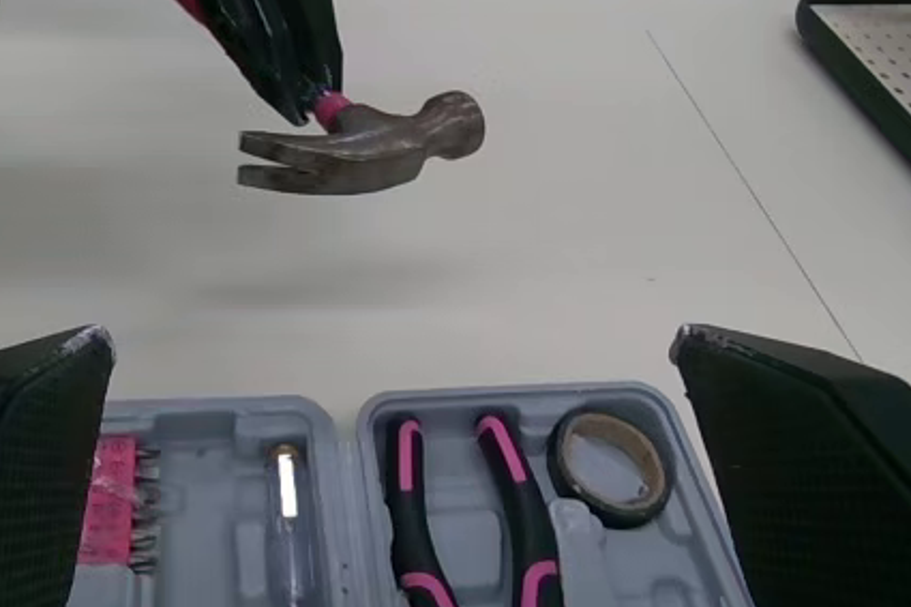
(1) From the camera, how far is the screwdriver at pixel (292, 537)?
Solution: About 27 cm.
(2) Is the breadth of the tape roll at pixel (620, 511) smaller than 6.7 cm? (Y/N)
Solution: Y
